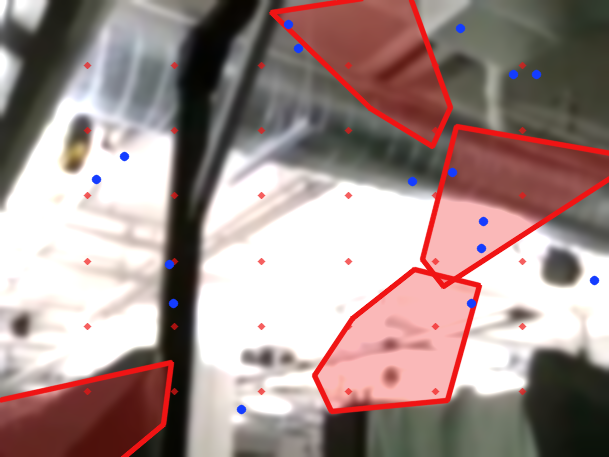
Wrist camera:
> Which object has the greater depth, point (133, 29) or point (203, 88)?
point (133, 29)
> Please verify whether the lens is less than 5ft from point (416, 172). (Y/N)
N
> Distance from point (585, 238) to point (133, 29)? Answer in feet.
about 7.5ft
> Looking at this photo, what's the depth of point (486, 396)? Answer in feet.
about 8.7ft
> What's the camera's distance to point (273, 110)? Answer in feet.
about 8.8ft
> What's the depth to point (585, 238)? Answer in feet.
about 11.3ft
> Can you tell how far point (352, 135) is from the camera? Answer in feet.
about 9.2ft
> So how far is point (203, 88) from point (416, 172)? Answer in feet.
about 7.2ft
